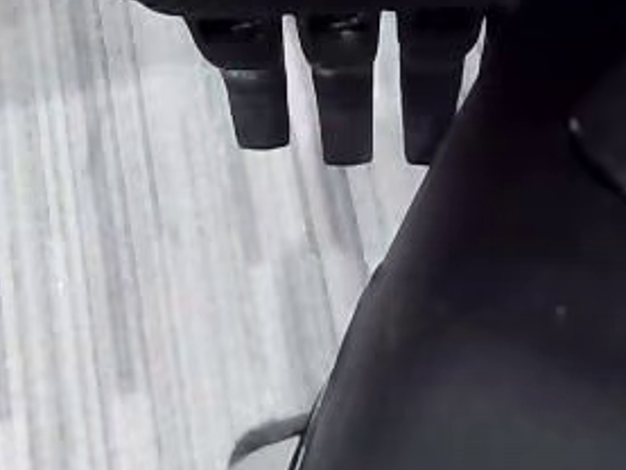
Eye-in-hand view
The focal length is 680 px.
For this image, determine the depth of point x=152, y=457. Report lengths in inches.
25.7 inches.
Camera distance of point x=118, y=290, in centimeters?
66.6 centimeters.
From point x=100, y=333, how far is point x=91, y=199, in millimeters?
122 millimeters.
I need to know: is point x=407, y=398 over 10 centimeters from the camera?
No.
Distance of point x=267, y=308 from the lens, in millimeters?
642 millimeters.
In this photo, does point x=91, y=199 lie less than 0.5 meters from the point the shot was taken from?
No.
